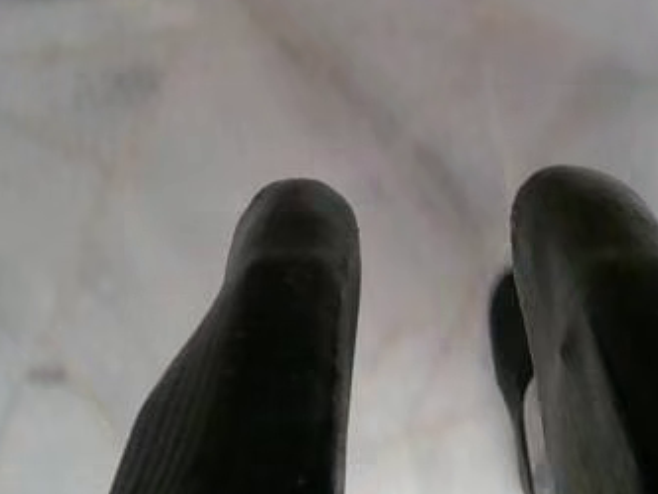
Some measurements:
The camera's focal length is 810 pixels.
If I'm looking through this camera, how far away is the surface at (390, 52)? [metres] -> 0.643 metres.
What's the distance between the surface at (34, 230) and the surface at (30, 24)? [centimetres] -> 17.5 centimetres.
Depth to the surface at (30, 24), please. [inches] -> 27.1 inches.
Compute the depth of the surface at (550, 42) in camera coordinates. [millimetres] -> 622 millimetres.
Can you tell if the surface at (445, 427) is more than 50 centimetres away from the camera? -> Yep.
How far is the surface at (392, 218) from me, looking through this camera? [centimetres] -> 65.3 centimetres.
